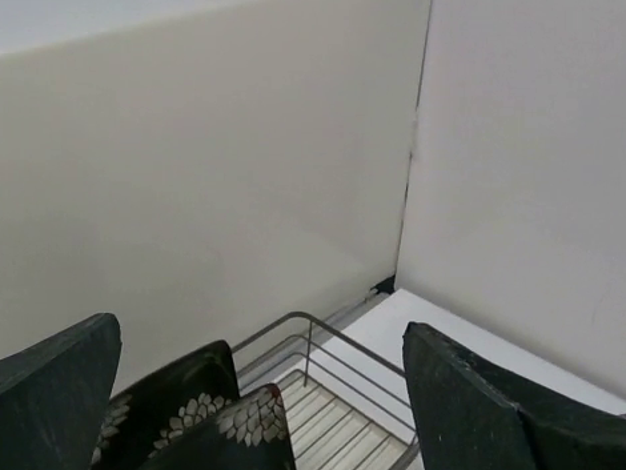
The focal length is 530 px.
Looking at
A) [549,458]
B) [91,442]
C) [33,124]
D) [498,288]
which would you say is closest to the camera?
[549,458]

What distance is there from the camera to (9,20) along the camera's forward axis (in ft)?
1.465

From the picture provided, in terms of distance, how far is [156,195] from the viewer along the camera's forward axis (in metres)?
0.558

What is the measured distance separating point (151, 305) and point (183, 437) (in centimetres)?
22.0

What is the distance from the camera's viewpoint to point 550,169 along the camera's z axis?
772 mm

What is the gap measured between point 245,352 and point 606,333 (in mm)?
539

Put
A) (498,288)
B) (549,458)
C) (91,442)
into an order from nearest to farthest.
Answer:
(549,458)
(91,442)
(498,288)

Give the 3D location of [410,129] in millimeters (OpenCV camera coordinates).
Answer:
(161, -173, 894)

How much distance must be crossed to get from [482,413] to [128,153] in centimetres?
48.8

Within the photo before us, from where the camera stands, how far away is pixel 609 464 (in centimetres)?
5.6

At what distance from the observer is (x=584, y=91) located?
0.707 metres

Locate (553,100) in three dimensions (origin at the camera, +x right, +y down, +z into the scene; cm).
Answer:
(32.4, -18.1, 73.8)

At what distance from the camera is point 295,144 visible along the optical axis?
0.693 metres

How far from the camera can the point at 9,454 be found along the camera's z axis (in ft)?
0.283

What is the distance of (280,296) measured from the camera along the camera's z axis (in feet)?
2.630

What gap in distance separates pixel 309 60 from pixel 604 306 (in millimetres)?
552

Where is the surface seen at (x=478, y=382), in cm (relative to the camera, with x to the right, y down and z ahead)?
(3.0, 2.7, 9.6)

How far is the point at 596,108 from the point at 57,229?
66.5cm

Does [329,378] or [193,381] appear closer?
[193,381]

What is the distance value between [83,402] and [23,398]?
0.029 m

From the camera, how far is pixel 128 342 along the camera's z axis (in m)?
0.608

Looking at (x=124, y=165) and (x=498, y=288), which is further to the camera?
(x=498, y=288)

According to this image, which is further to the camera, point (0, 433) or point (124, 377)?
point (124, 377)
